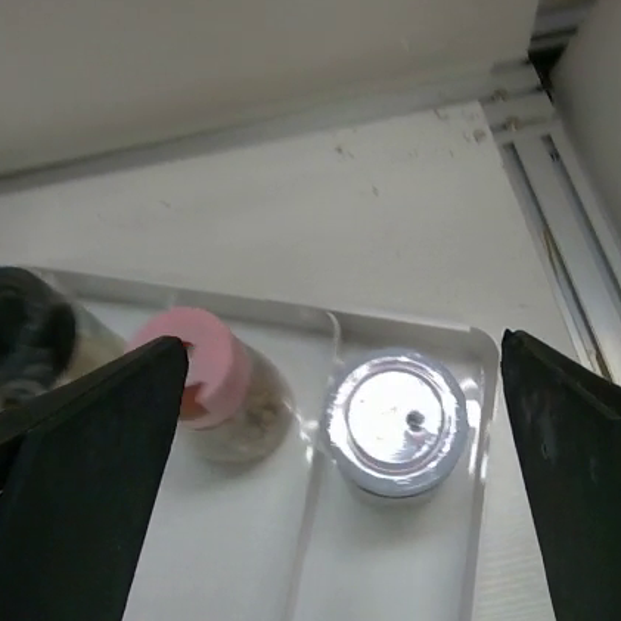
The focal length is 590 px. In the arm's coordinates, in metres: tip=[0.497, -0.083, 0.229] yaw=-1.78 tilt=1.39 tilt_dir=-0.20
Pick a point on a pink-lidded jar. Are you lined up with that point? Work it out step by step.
Pink-lidded jar: at (236, 407)
Spot straight below the gripper: (364, 441)
Offset right in the image ≈ -0.057 m
Offset up in the image ≈ 0.019 m
Image right, in the arm's axes = (cos(yaw), sin(yaw)) = (cos(-1.78), sin(-1.78)) = (-0.208, -0.978)
Image up, in the arm's axes = (-sin(yaw), cos(yaw)) = (0.978, -0.208)
Move = offset right × image right + offset up × image up = -0.057 × (-0.208, -0.978) + 0.019 × (0.978, -0.208) = (0.030, 0.052) m
Target = tip + move = (0.497, -0.083) + (0.030, 0.052) = (0.527, -0.031) m
Length of the move = √(0.030² + 0.052²) = 0.060 m
Lined up (within 0.02 m)? 0.060 ≥ 0.02, so no
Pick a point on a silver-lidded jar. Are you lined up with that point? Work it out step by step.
Silver-lidded jar: at (394, 422)
Spot straight below the gripper: (364, 441)
Offset right in the image ≈ 0.012 m
Offset up in the image ≈ 0.008 m
Image right, in the arm's axes = (cos(yaw), sin(yaw)) = (cos(-1.78), sin(-1.78)) = (-0.208, -0.978)
Image up, in the arm's axes = (-sin(yaw), cos(yaw)) = (0.978, -0.208)
Move = offset right × image right + offset up × image up = 0.012 × (-0.208, -0.978) + 0.008 × (0.978, -0.208) = (0.005, -0.013) m
Target = tip + move = (0.497, -0.083) + (0.005, -0.013) = (0.502, -0.096) m
Length of the move = √(0.005² + (-0.013)²) = 0.014 m
Lined up (within 0.02 m)? 0.014 < 0.02, so yes
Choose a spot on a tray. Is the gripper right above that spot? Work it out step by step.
Tray: at (266, 540)
Spot straight below the gripper: (364, 441)
Offset right in the image ≈ -0.059 m
Offset up in the image ≈ -0.028 m
Image right, in the arm's axes = (cos(yaw), sin(yaw)) = (cos(-1.78), sin(-1.78)) = (-0.208, -0.978)
Image up, in the arm's axes = (-sin(yaw), cos(yaw)) = (0.978, -0.208)
Move = offset right × image right + offset up × image up = -0.059 × (-0.208, -0.978) + (-0.028) × (0.978, -0.208) = (-0.015, 0.064) m
Target = tip + move = (0.497, -0.083) + (-0.015, 0.064) = (0.482, -0.019) m
Length of the move = √((-0.015)² + 0.064²) = 0.066 m
Lined up (within 0.02 m)? 0.066 ≥ 0.02, so no
